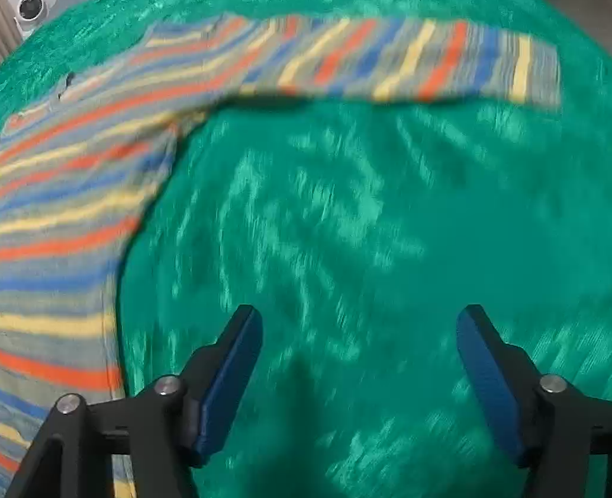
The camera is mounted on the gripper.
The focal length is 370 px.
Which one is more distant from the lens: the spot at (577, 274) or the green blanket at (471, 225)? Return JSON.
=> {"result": "green blanket at (471, 225)"}
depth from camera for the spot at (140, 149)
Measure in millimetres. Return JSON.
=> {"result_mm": 230}
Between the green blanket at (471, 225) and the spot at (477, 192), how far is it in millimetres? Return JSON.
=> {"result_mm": 19}
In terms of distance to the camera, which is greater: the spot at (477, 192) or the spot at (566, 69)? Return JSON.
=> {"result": "spot at (566, 69)"}
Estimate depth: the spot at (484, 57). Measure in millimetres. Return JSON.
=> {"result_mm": 209}
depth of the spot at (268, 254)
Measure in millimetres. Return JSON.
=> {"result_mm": 164}
